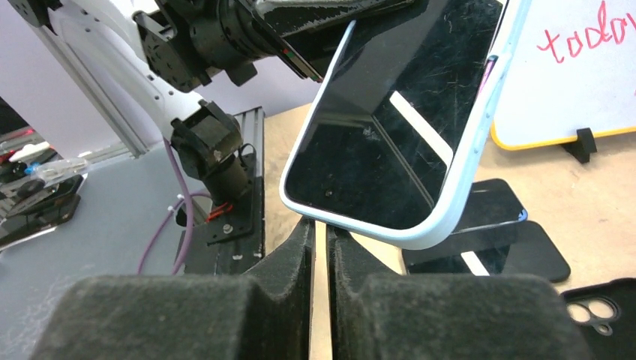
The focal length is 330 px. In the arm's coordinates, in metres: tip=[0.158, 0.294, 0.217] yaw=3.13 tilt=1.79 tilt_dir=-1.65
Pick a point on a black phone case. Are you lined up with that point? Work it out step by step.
Black phone case: pixel (613, 345)
Spot straight below the gripper: (320, 218)
Offset right in the picture ≈ 0.174 m
Offset up in the picture ≈ 0.009 m (as if seen from straight overhead; perspective puts the point's pixel below the landing spot)
Picture right, in the arm's axes = (cos(yaw), sin(yaw)) = (cos(3.13), sin(3.13)) = (-1.000, 0.012)
Picture up, in the arm's axes = (-sin(yaw), cos(yaw)) = (-0.012, -1.000)
Move = offset right * picture right + offset up * picture up = 0.174 * (-1.000, 0.012) + 0.009 * (-0.012, -1.000) = (-0.174, -0.007) m
Target = tip + move = (0.158, 0.294) + (-0.174, -0.007) = (-0.016, 0.287) m
Length of the move = sqrt((-0.174)^2 + (-0.007)^2) = 0.174 m
Lined up (within 0.02 m)? 0.174 >= 0.02, so no
